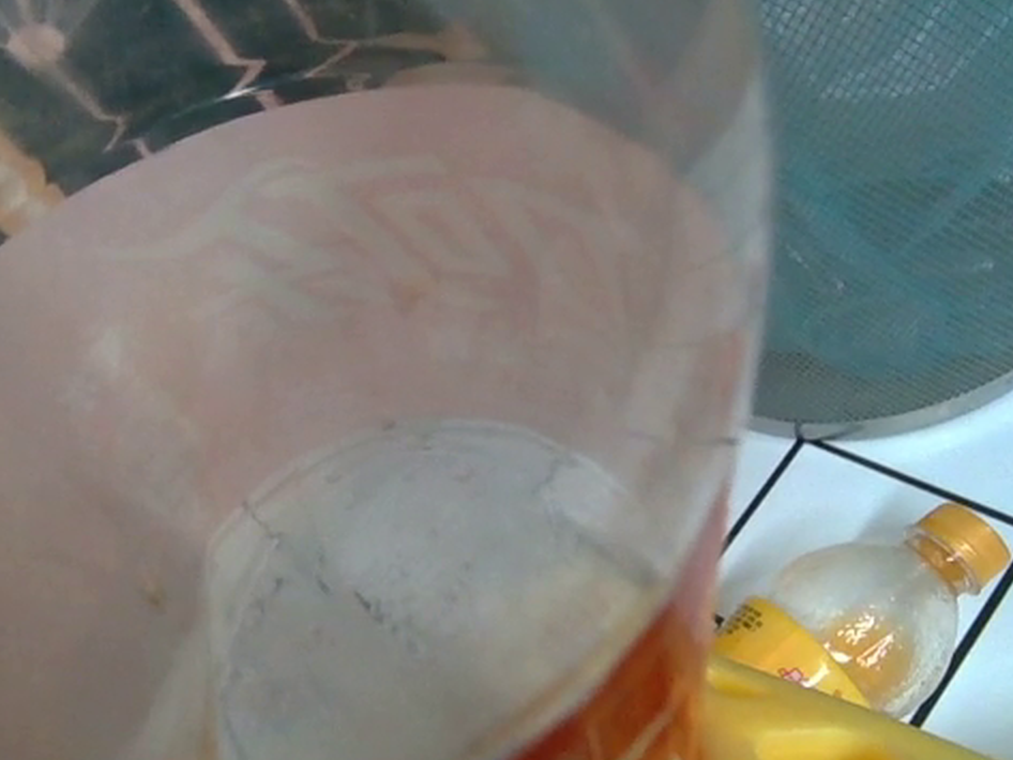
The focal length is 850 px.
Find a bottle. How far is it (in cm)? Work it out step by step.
Position in the image: (857, 621)
Edges: (803, 558), (953, 644)
Size in pixels = √((953 - 803)² + (644 - 558)²) = 173 px
Physical size ≈ 6.1 cm
Depth = focal length × physical size / size in pixels = 850 × 6.1 / 173 = 30.0 cm
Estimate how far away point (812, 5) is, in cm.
23.2
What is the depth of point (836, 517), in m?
0.38
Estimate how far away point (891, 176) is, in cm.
27.9
